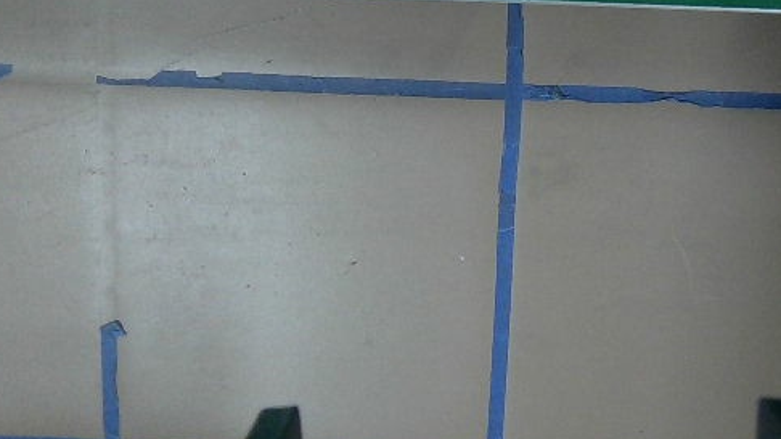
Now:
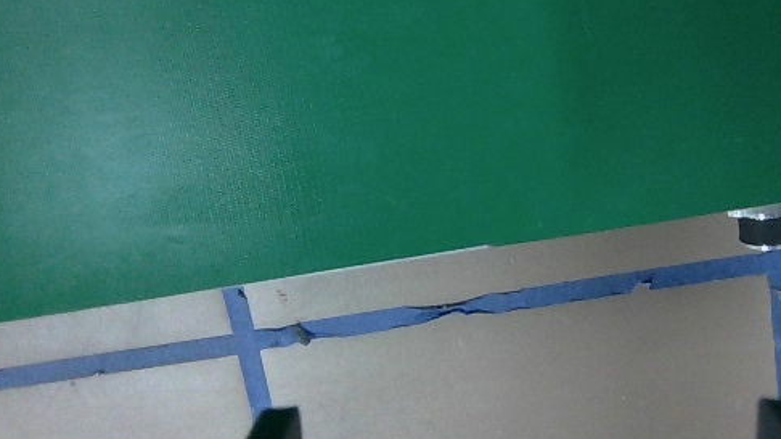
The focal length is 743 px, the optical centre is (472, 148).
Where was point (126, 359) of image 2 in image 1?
[421, 87]
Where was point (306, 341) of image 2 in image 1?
[557, 100]
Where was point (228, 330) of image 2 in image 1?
[504, 79]
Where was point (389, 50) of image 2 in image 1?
out of view
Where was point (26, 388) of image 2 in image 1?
[339, 95]
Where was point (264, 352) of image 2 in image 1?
[525, 102]
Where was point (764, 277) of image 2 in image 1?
out of view
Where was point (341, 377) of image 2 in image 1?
[576, 132]
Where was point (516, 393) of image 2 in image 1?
[701, 171]
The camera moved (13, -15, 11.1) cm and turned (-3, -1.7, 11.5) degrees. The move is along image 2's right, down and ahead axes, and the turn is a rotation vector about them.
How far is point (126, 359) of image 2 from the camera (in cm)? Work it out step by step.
Same point in image 1: (421, 87)
Lens distortion: small
Without the rotation = (421, 87) rotated by (3, 1.7, -11.5) degrees = (428, 57)
Shift in x = 428 - 126 = 302 px
Pixels from centre = 428 - 472 = -44 px
Depth = (focal length * move right - pixels from centre * move ahead) / shift = (743 * 13 - (-44) * 11.1) / 302 = (9659 - (-488.4)) / 302 = 10147.4 / 302 = 33.6 cm
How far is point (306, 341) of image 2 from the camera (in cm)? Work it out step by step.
Same point in image 1: (557, 100)
Lens distortion: small
Without the rotation = (557, 100) rotated by (3, 1.7, -11.5) degrees = (564, 42)
Shift in y = 42 - 341 = -299 px
Pixels from centre = 42 - 148 = -106 px
Depth = (focal length * move down - pixels from centre * move ahead) / shift = (743 * (-15) - (-106) * 11.1) / (-299) = (-11145 - (-1176.6)) / (-299) = -9968.4 / (-299) = 33.3 cm
